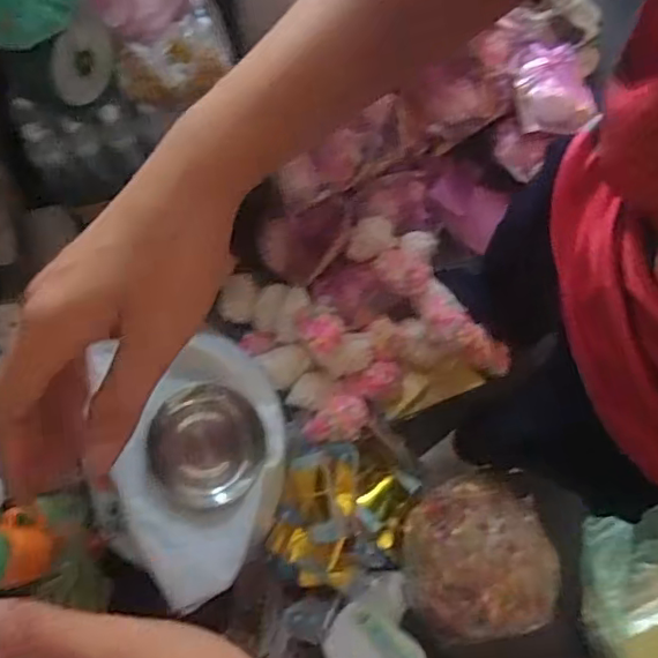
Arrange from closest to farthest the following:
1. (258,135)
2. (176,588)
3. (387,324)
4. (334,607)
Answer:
1. (258,135)
2. (176,588)
3. (334,607)
4. (387,324)

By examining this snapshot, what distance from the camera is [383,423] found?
1.371m

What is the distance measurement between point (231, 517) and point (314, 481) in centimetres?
18.1

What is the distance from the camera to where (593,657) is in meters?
1.204

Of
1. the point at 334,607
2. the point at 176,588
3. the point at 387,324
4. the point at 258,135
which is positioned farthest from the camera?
the point at 387,324

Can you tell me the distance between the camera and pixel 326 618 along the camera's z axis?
3.941 ft

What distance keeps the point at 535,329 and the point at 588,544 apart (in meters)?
0.412

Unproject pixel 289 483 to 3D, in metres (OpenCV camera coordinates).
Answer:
(-0.074, 0.276, 1.209)

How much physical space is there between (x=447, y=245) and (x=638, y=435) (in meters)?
0.962

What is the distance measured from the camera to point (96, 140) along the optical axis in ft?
3.682

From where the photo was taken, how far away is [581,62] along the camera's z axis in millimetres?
1558

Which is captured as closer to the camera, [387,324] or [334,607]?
[334,607]

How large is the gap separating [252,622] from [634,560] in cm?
72.8

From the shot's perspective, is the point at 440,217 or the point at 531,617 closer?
the point at 531,617

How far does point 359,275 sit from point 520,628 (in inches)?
27.30

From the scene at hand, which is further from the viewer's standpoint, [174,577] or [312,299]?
[312,299]

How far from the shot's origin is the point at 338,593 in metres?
1.258

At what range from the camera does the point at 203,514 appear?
1100mm

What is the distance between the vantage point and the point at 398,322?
138.5cm

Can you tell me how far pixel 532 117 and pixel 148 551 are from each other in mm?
1175

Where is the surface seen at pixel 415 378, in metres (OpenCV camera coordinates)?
(0.176, 0.099, 1.383)

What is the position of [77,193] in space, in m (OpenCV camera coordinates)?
(-0.476, -0.257, 1.219)

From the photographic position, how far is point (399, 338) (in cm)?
137.8
